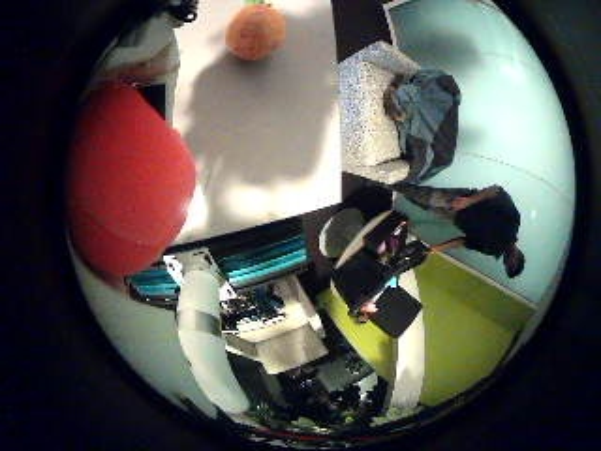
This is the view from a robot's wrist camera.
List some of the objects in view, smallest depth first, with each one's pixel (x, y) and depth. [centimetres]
- black laptop: [361, 277]; 73.2 cm
- grey speckled armchair: [370, 143]; 75.5 cm

